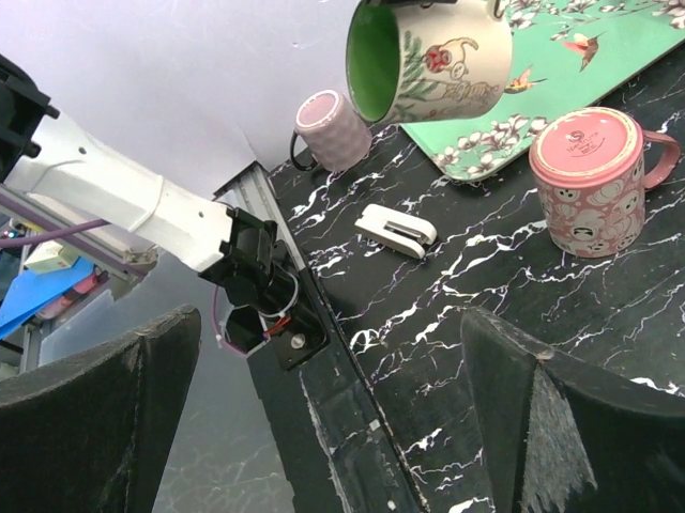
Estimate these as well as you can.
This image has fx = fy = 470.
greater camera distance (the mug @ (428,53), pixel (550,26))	pixel (550,26)
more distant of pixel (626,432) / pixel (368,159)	pixel (368,159)
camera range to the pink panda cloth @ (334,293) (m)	not visible
